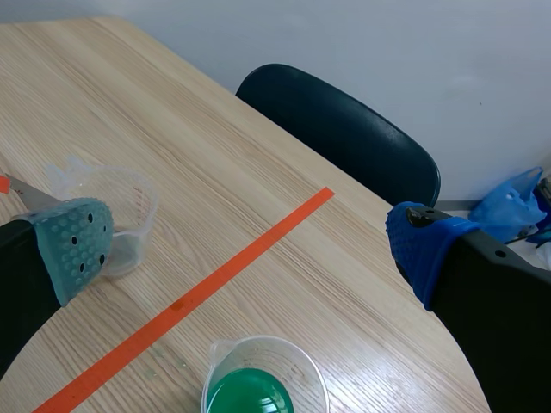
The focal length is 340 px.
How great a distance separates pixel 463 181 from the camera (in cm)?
165.4

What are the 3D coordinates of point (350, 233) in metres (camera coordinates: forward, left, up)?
(0.502, -0.104, -0.044)

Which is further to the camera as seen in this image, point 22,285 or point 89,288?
point 89,288

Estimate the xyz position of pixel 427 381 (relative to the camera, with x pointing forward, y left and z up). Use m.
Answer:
(0.376, -0.166, -0.201)

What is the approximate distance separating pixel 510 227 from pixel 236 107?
1.63 m

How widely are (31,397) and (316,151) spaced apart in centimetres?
53.7

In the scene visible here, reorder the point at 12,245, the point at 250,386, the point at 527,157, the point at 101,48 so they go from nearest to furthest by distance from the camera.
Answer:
the point at 12,245
the point at 250,386
the point at 101,48
the point at 527,157

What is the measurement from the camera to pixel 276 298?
39.6 centimetres

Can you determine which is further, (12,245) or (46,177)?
(46,177)

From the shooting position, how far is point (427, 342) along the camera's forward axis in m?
0.41

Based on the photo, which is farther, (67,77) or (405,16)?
(405,16)

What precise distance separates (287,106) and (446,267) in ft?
2.00

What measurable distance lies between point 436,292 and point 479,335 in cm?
1.7

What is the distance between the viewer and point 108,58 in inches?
25.22

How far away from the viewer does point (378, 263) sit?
0.48 meters

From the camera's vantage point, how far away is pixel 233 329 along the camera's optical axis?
0.36m

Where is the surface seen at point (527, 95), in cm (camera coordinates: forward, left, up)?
(128.7, -95.5, 42.3)

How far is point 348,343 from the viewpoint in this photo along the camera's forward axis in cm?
38.2

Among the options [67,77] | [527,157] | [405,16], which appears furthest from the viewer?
[527,157]

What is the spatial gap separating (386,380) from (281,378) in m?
0.14

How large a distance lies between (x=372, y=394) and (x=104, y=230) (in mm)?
346

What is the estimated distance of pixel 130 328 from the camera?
32.8 cm

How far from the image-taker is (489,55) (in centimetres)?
110.3
